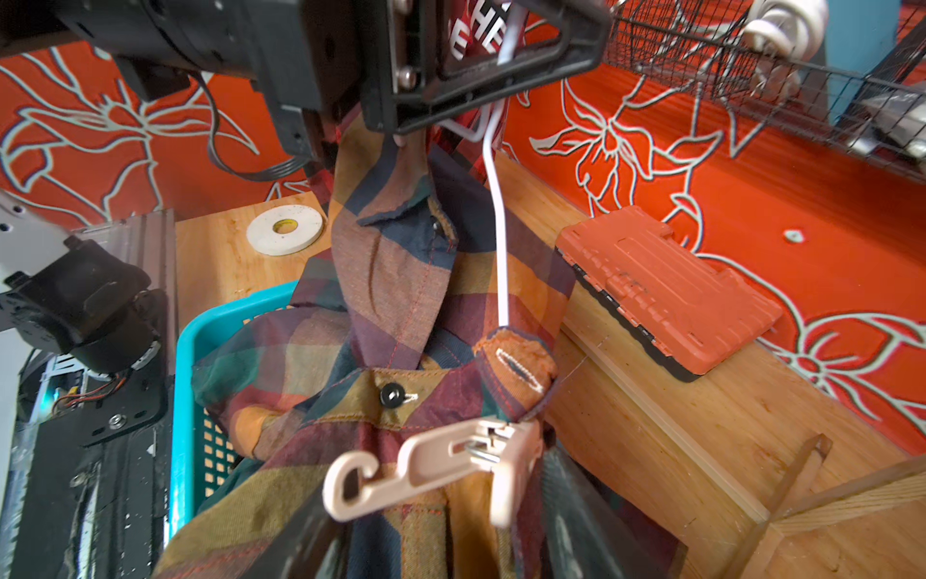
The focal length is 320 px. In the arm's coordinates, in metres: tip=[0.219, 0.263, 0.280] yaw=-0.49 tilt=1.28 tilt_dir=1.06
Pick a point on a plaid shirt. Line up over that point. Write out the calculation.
Plaid shirt: at (393, 316)
Going straight down, the gripper lands: below the image
Error right in the image: about -0.032 m
Error up in the image: about 0.086 m
Image right, in the arm's axes = (cos(yaw), sin(yaw)) = (cos(-0.49), sin(-0.49)) = (0.882, -0.471)
Image up, in the arm's axes = (-sin(yaw), cos(yaw)) = (0.471, 0.882)
Move = error right * image right + error up * image up = -0.032 * (0.882, -0.471) + 0.086 * (0.471, 0.882) = (0.012, 0.091) m
Goal = tip + move = (0.219, 0.263) + (0.012, 0.091) = (0.231, 0.354) m
Distance to move = sqrt(0.012^2 + 0.091^2) = 0.092 m
Already lined up (within 0.02 m)? 0.092 >= 0.02, so no
